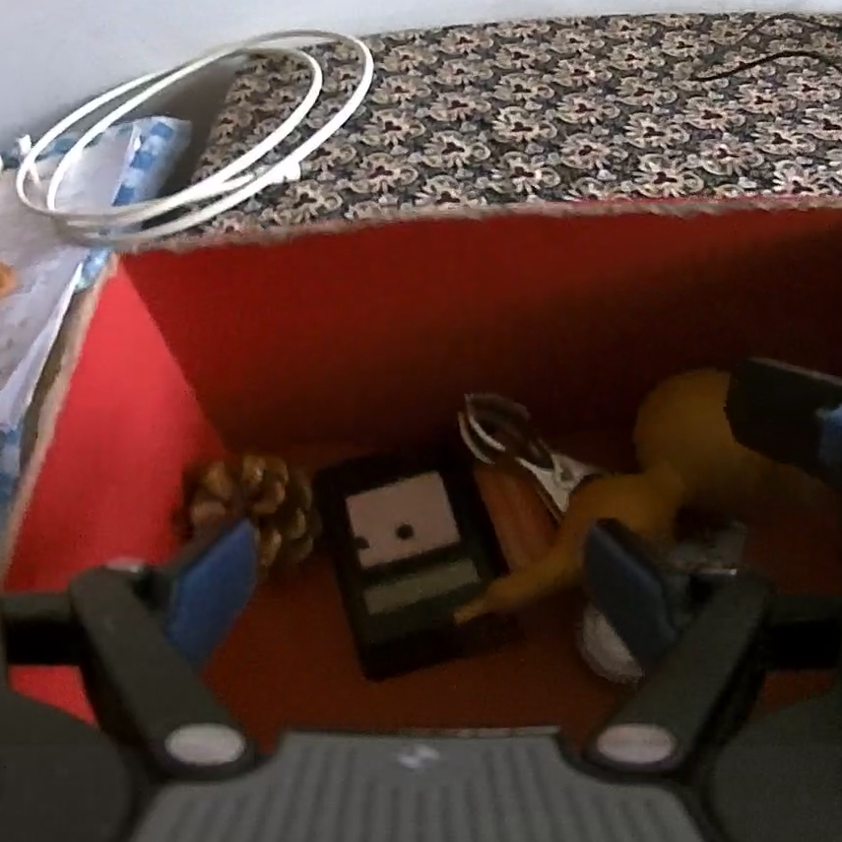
<question>Imagine sliding the yellow gourd at (681, 452) to where the red cardboard box at (499, 309) is: how far left/right, up/down and forward/back does it go, by the camera's axes? Round it.</question>
<answer>7 centimeters to the left, then 5 centimeters up, then 0 centimeters forward</answer>
<question>Does the width of the black meter at (416, 560) exceed 3 centimeters?</question>
<answer>yes</answer>
<question>Left or right: which way does the yellow gourd at (681, 452) travel to reach the metal clip at (514, 437) in this shot?</question>
<answer>left</answer>
<question>Along the camera's axes, how far is it from the black meter at (416, 560) to the metal clip at (514, 437) in each of left/right, up/down and forward/back? Round it.</question>
<answer>4 centimeters to the right, then 4 centimeters up, then 2 centimeters forward</answer>
